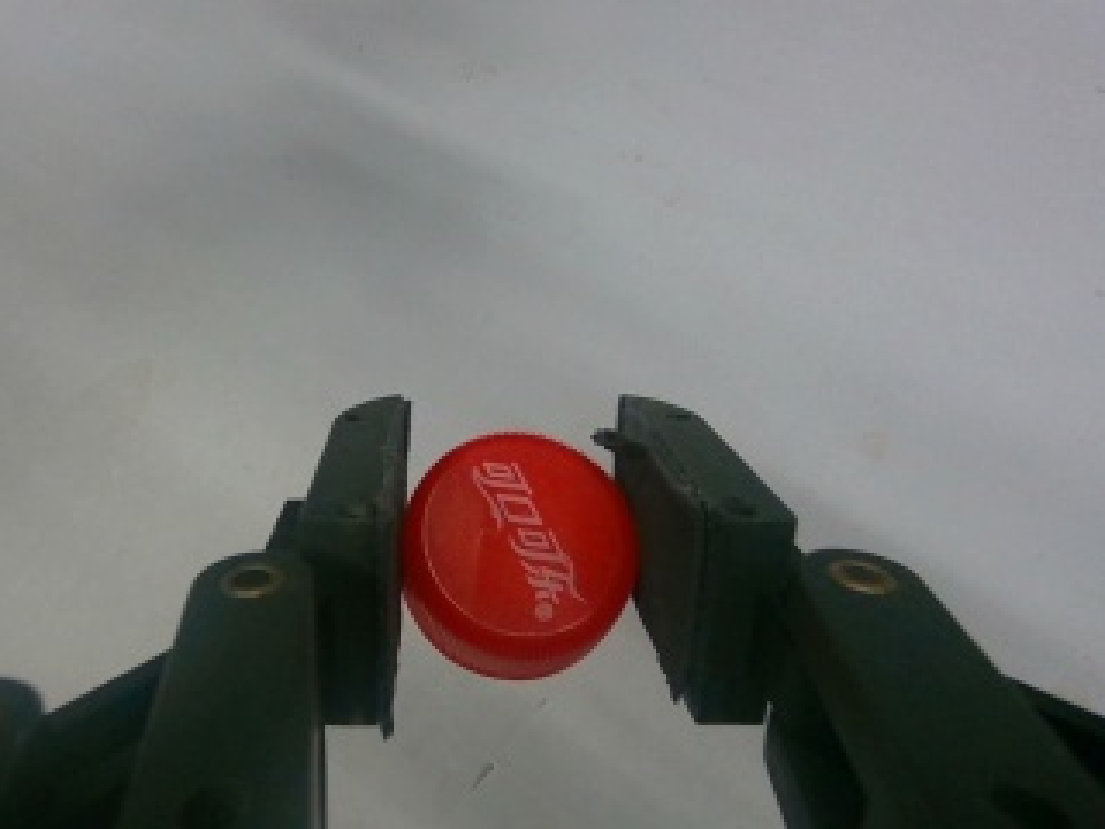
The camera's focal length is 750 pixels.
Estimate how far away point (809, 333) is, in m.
0.177
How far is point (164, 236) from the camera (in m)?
0.222
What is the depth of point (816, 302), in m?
0.179
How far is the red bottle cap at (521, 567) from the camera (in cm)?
8.6
